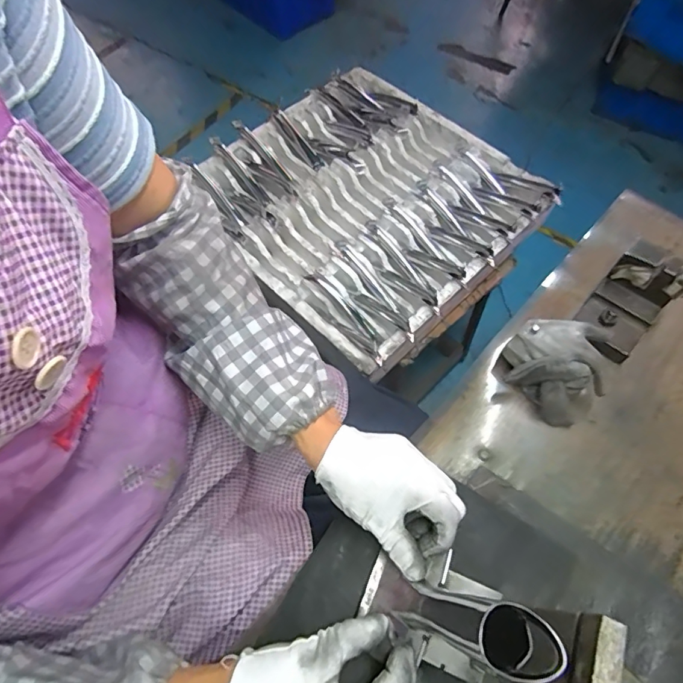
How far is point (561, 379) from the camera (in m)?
0.408
